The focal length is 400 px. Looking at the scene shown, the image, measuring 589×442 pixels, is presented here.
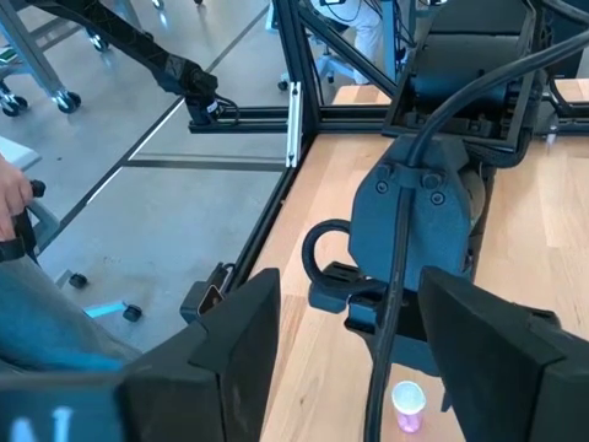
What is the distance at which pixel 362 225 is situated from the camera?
0.660 ft

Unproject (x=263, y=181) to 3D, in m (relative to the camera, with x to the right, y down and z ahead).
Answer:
(-0.163, -0.215, 2.140)

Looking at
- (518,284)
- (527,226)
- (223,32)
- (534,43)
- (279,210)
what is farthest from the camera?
(223,32)

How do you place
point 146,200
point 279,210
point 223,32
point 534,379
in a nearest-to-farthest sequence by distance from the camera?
1. point 534,379
2. point 279,210
3. point 146,200
4. point 223,32

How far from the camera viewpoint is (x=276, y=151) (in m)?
2.292

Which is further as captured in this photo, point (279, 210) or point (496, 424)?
point (279, 210)

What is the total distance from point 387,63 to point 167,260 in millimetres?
1473

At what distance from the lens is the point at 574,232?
483mm

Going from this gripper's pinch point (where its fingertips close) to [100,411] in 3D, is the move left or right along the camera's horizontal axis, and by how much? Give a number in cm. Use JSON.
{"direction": "left", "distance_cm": 3.4}

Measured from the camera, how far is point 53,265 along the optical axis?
2.075 meters

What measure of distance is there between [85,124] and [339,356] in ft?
11.354

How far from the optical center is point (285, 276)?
0.543 meters

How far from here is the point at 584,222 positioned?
19.35 inches

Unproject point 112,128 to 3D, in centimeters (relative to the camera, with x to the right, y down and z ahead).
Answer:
(-140.2, -71.7, 311.6)

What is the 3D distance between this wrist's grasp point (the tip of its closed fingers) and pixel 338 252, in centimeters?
44.7

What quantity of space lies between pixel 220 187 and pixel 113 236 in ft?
2.015

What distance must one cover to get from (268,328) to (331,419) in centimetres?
36.0

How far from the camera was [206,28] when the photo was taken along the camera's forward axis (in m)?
4.083

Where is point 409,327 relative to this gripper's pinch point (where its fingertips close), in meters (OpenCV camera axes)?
(0.049, 0.043, 0.114)

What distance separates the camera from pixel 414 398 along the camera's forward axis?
337mm

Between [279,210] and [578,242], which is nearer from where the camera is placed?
[578,242]

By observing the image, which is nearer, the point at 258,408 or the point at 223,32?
the point at 258,408

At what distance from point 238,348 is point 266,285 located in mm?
25

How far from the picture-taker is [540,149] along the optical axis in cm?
60.8

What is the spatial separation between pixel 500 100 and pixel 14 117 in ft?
14.839

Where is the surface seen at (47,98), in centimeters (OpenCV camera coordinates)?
(-236.8, -117.4, 389.1)

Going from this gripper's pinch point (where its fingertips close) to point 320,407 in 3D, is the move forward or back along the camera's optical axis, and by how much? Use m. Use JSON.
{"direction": "forward", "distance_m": 0.298}
